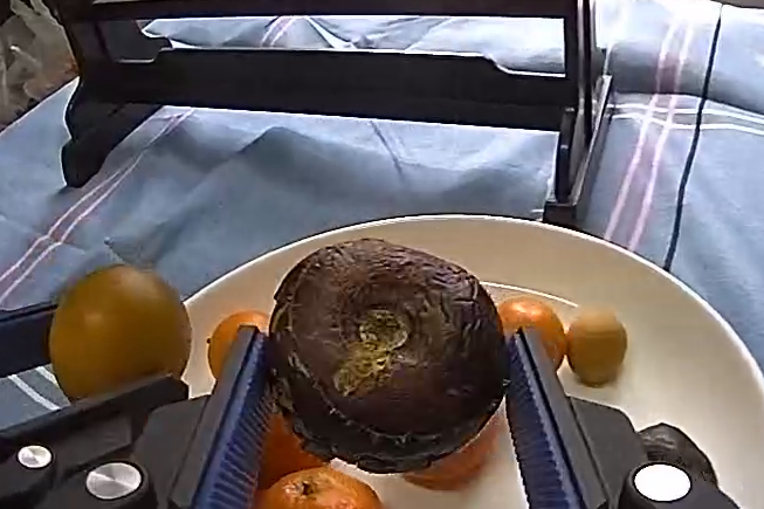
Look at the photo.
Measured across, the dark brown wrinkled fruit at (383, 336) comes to 38 mm.
